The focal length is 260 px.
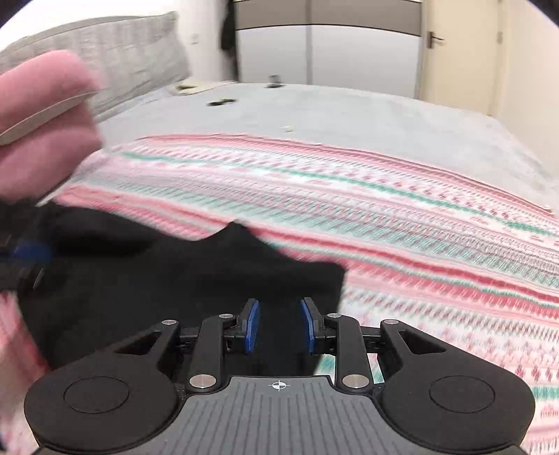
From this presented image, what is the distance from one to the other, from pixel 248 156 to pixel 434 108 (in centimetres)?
97.5

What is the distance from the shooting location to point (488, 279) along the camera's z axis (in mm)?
253

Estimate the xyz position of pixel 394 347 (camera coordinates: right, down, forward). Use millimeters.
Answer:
(35, 32, 71)

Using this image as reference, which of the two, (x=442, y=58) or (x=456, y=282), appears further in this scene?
(x=442, y=58)

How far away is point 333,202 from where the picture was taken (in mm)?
371

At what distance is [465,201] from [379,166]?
0.582ft

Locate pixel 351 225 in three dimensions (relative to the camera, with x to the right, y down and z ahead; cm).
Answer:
(8.9, -2.0, 33.1)

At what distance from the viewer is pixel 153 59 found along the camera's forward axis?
1.18 meters

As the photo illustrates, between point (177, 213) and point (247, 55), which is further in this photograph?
point (247, 55)

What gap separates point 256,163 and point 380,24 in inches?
69.98

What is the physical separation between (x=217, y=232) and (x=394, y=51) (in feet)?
6.29

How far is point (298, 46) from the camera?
5.258 feet

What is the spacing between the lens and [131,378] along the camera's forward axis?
0.05 metres

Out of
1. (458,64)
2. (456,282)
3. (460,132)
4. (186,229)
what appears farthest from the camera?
(458,64)

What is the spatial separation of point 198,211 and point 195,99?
0.94m

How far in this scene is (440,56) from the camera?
1.49 metres

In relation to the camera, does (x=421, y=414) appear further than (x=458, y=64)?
No

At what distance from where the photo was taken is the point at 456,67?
4.859 feet

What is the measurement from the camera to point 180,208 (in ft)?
1.21

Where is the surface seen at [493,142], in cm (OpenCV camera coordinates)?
(74.2, -34.8, 65.4)

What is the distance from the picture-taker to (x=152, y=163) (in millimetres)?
499

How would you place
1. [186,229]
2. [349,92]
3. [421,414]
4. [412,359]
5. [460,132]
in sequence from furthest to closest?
[349,92], [460,132], [186,229], [412,359], [421,414]

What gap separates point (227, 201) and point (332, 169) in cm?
19.4
